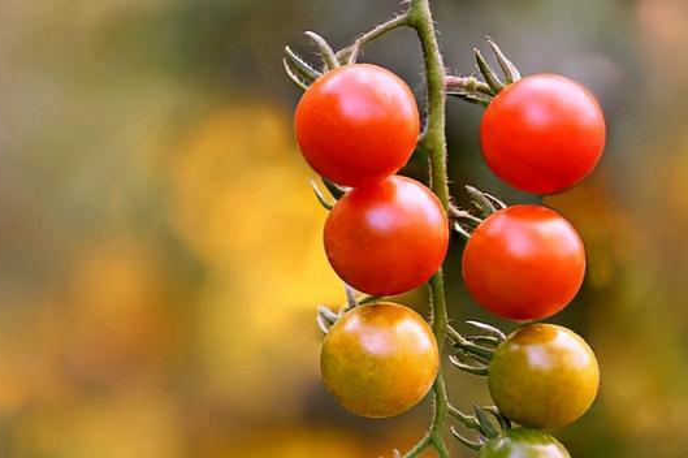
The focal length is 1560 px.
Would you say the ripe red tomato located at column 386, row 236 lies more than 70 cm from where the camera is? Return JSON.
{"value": false}

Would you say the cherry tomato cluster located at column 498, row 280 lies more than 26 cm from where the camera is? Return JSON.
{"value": true}

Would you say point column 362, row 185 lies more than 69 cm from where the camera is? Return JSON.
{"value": false}

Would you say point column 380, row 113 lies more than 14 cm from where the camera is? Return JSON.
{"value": true}

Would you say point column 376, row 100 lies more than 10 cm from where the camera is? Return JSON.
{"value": true}

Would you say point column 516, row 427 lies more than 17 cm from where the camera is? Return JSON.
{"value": true}

